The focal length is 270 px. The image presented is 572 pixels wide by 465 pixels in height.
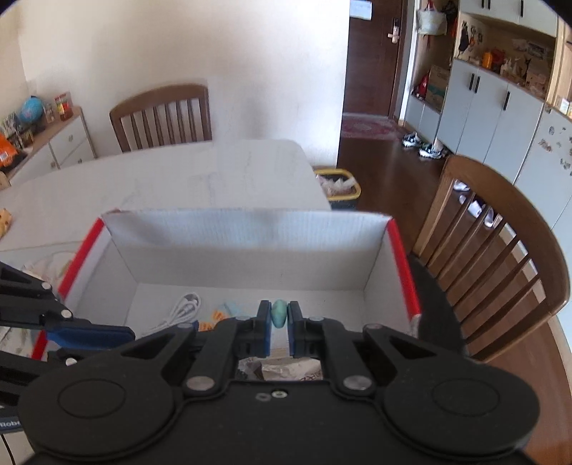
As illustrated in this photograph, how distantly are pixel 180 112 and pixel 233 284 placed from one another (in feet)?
3.451

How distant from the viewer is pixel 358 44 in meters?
2.075

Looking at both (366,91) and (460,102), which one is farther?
(366,91)

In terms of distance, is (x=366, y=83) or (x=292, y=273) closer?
(x=292, y=273)

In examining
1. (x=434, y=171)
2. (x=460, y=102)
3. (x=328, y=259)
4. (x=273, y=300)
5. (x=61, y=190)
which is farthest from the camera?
(x=434, y=171)

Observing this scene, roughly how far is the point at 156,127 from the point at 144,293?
1.047 m

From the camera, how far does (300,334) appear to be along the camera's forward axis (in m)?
0.095

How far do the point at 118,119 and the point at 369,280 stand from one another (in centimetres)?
116.9

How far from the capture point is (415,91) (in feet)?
7.049

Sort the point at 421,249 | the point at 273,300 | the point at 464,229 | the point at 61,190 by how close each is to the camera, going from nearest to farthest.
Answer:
the point at 273,300 < the point at 61,190 < the point at 421,249 < the point at 464,229

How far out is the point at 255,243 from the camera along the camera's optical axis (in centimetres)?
24.0

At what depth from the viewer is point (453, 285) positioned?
1.985ft

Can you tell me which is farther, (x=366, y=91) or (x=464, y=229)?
(x=366, y=91)

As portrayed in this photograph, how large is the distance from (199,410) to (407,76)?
3.066 meters

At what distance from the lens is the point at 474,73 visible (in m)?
1.268

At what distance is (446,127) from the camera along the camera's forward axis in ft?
5.968

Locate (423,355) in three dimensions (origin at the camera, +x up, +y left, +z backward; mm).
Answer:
(-34, -44, -68)

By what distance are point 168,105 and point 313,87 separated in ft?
2.144

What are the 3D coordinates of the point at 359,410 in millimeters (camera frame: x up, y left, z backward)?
(-36, -17, -47)

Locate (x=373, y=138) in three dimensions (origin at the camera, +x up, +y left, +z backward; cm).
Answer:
(101.0, -88.8, -229.4)

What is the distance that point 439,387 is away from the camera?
0.048 m

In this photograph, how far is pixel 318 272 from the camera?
0.266m

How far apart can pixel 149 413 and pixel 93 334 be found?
0.384ft
